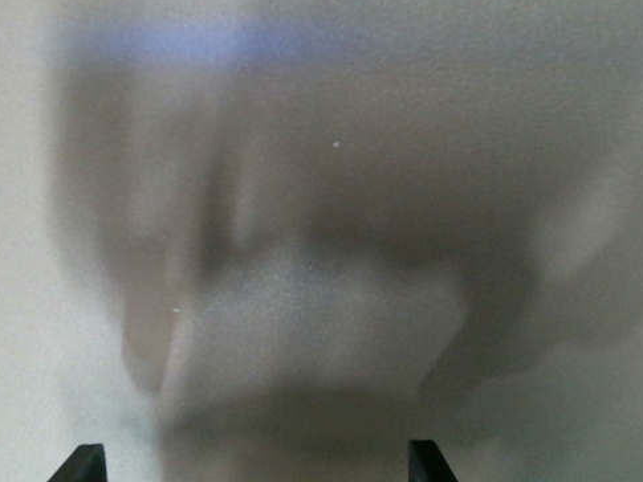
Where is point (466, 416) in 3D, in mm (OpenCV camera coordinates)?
(44, 54, 156)

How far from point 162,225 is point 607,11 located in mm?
108

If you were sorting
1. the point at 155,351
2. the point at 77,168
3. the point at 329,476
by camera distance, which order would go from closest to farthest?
1. the point at 77,168
2. the point at 155,351
3. the point at 329,476

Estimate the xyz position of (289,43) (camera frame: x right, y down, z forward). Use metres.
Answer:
(-0.007, -0.042, 0.109)

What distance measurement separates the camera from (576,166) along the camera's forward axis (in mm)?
118

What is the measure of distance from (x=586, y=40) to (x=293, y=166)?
65 millimetres

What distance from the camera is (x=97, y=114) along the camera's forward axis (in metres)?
0.12

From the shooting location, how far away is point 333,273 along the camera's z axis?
0.444 ft

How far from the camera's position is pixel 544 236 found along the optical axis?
0.416 feet

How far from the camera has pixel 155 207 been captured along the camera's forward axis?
0.13m

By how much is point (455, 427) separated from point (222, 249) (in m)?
0.09

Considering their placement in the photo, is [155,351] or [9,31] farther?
[155,351]

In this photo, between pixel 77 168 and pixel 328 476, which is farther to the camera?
pixel 328 476

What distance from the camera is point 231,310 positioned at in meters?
0.14

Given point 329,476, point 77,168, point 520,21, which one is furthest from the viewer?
point 329,476

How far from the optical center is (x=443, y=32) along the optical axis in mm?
107

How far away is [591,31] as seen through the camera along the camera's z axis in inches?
4.14

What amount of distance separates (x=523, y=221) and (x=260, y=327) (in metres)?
0.07

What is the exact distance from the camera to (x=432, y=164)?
12.0 cm

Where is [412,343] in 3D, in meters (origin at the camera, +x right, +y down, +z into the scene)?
(0.026, 0.029, 0.145)

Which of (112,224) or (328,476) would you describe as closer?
(112,224)
